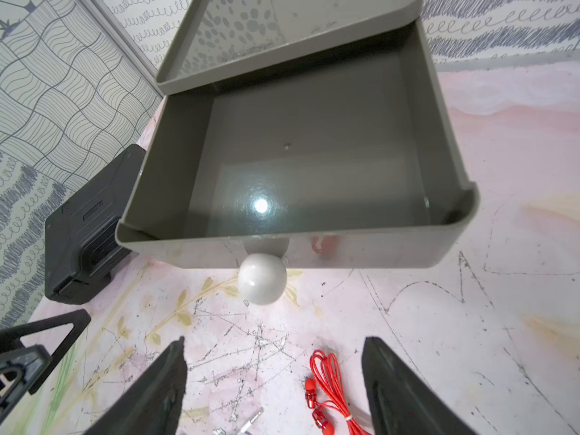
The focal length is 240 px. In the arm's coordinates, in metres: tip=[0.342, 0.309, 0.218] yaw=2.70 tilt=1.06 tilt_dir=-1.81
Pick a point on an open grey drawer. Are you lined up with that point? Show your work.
Open grey drawer: at (380, 247)
Going straight down, the gripper lands at: (338, 367)
Error right in the picture ~ 0.047 m
Error up in the picture ~ 0.040 m
Picture right, in the arm's axes = (cos(yaw), sin(yaw)) = (cos(2.70), sin(2.70)) = (-0.904, 0.427)
Picture up, in the arm's axes = (-sin(yaw), cos(yaw)) = (-0.427, -0.904)
Move = error right * picture right + error up * picture up = 0.047 * (-0.904, 0.427) + 0.040 * (-0.427, -0.904) = (-0.060, -0.016) m
Goal = tip + move = (0.342, 0.309) + (-0.060, -0.016) = (0.282, 0.293) m
Length of the move = sqrt((-0.060)**2 + (-0.016)**2) = 0.062 m
Lined up (within 0.02 m)? 0.062 >= 0.02, so no
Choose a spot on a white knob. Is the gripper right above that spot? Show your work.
White knob: at (262, 278)
Going straight down, the gripper lands at: (338, 367)
Error right in the picture ~ -0.014 m
Error up in the picture ~ 0.034 m
Picture right, in the arm's axes = (cos(yaw), sin(yaw)) = (cos(2.70), sin(2.70)) = (-0.904, 0.427)
Picture up, in the arm's axes = (-sin(yaw), cos(yaw)) = (-0.427, -0.904)
Move = error right * picture right + error up * picture up = -0.014 * (-0.904, 0.427) + 0.034 * (-0.427, -0.904) = (-0.002, -0.037) m
Goal = tip + move = (0.342, 0.309) + (-0.002, -0.037) = (0.340, 0.272) m
Length of the move = sqrt((-0.002)**2 + (-0.037)**2) = 0.037 m
Lined up (within 0.02 m)? 0.037 >= 0.02, so no
